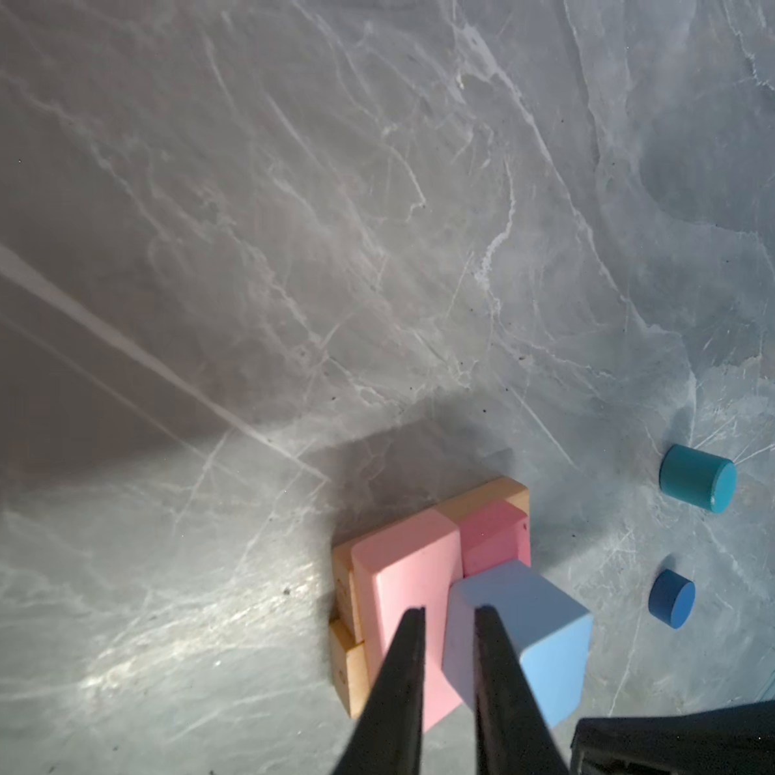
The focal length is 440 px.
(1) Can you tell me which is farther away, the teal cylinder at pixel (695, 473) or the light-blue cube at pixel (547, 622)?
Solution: teal cylinder
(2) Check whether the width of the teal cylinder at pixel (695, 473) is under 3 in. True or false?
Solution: true
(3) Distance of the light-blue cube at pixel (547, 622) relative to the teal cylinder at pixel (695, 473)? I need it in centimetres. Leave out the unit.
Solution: 17.1
